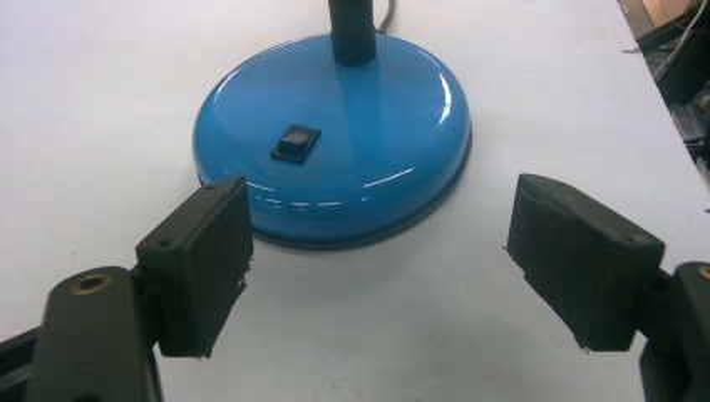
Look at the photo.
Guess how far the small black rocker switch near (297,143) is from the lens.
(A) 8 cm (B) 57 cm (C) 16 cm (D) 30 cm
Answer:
C
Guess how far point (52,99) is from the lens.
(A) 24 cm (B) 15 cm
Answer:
A
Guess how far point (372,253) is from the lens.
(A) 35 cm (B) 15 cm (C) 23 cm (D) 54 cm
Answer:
B
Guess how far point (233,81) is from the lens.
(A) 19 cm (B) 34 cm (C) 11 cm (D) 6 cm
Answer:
A
